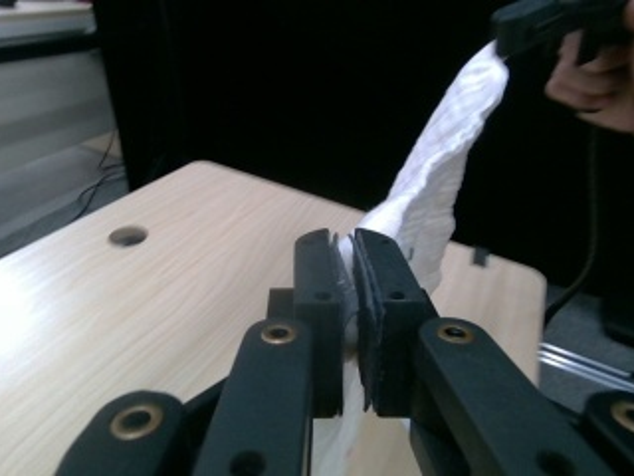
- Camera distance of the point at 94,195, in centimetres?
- Roughly 208.3 centimetres.
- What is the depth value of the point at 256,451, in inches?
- Looks like 1.9 inches.
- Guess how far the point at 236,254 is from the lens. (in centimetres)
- Depth: 57.5 centimetres.
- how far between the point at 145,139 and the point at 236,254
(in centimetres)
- Around 108.1 centimetres, point to point.
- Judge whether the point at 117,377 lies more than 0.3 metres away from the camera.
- yes
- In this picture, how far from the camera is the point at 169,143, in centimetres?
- Estimated at 140.4 centimetres.
